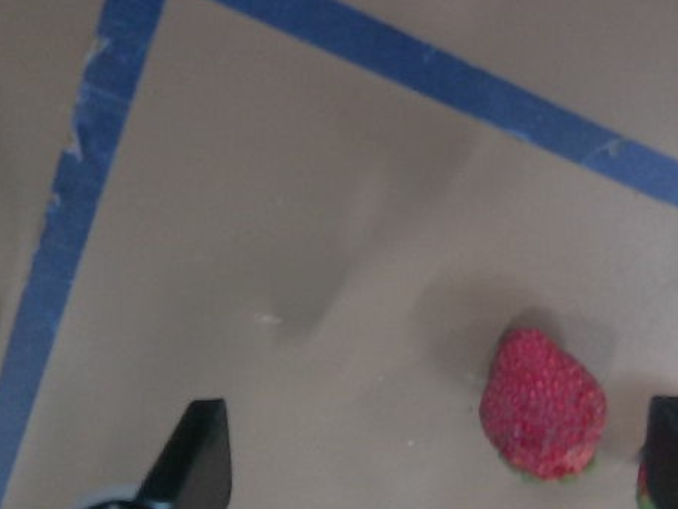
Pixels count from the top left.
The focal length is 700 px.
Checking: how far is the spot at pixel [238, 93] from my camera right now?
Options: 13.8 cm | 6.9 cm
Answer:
13.8 cm
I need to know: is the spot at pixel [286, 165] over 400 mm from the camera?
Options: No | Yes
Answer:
No
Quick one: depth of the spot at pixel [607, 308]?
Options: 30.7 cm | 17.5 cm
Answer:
17.5 cm
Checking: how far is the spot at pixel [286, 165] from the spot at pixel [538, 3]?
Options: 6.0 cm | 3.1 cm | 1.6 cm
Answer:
6.0 cm
